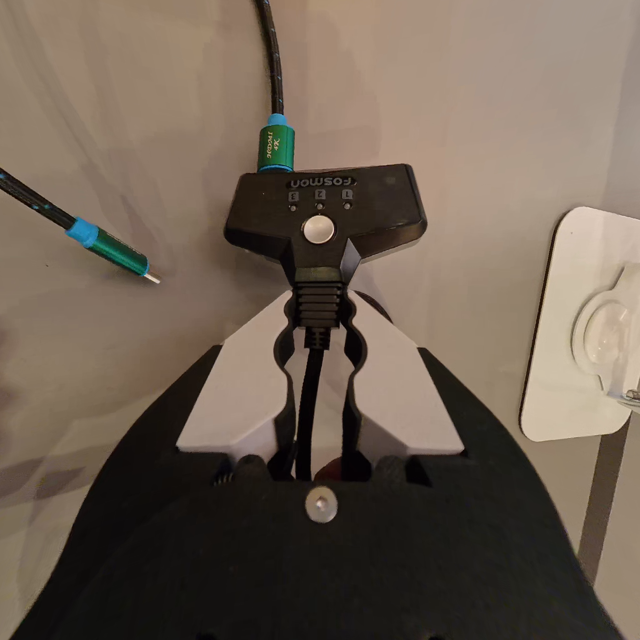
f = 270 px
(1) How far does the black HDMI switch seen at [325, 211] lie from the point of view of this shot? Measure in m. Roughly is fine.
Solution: It's about 0.13 m away.
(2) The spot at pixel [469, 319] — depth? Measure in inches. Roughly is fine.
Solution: The depth is 9 in.
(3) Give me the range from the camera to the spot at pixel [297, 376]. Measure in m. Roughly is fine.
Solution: That's 0.19 m.
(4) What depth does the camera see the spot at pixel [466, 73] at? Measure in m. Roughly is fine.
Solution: Approximately 0.20 m.
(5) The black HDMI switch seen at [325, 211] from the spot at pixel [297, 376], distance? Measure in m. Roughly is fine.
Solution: Close to 0.12 m.
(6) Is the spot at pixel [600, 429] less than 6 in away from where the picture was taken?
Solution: no
